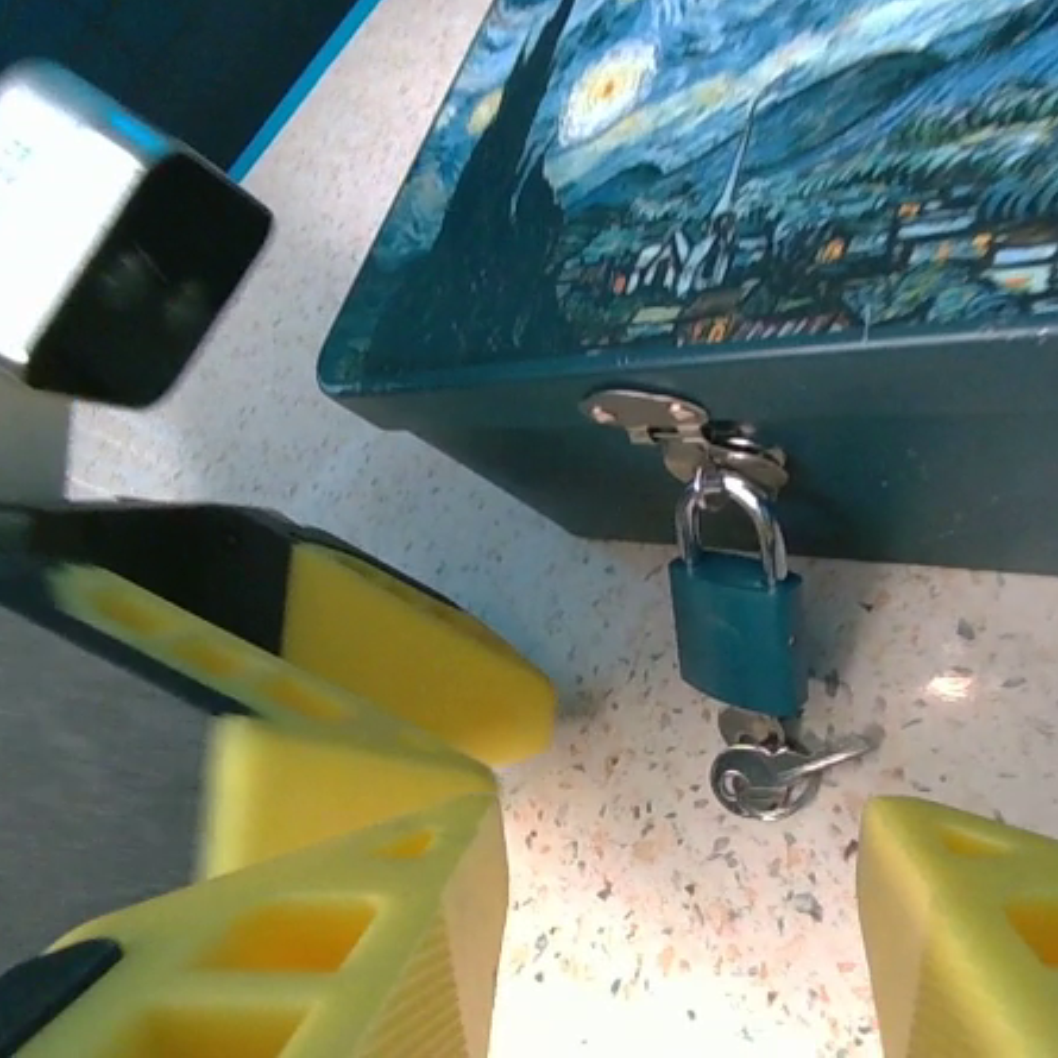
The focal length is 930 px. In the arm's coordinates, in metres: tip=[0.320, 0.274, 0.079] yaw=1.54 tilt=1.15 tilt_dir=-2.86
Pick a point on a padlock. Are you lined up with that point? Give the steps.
Padlock: at (735, 600)
Where the gripper would land if lowered straight down: (680, 842)
Offset right in the picture ≈ -0.017 m (as if seen from straight overhead; perspective puts the point's pixel right of the landing spot)
Offset up in the picture ≈ 0.050 m
Picture right, in the arm's axes = (cos(yaw), sin(yaw)) = (cos(1.54), sin(1.54)) = (0.031, 1.000)
Picture up, in the arm's axes = (-sin(yaw), cos(yaw)) = (-1.000, 0.031)
Move = offset right × picture right + offset up × picture up = -0.017 × (0.031, 1.000) + 0.050 × (-1.000, 0.031) = (-0.051, -0.015) m
New position = tip + move = (0.320, 0.274) + (-0.051, -0.015) = (0.269, 0.259) m
Length of the move = √((-0.051)² + (-0.015)²) = 0.053 m
Lined up (within 0.02 m)? 0.053 ≥ 0.02, so no
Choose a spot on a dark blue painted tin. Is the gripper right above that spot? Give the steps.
Dark blue painted tin: at (1004, 212)
Where the gripper would land if lowered straight down: (680, 842)
Offset right in the picture ≈ 0.046 m
Offset up in the picture ≈ 0.058 m
Picture right, in the arm's axes = (cos(yaw), sin(yaw)) = (cos(1.54), sin(1.54)) = (0.031, 1.000)
Picture up, in the arm's axes = (-sin(yaw), cos(yaw)) = (-1.000, 0.031)
Move = offset right × picture right + offset up × picture up = 0.046 × (0.031, 1.000) + 0.058 × (-1.000, 0.031) = (-0.057, 0.048) m
New position = tip + move = (0.320, 0.274) + (-0.057, 0.048) = (0.263, 0.322) m
Length of the move = √((-0.057)² + 0.048²) = 0.075 m
Lined up (within 0.02 m)? 0.075 ≥ 0.02, so no
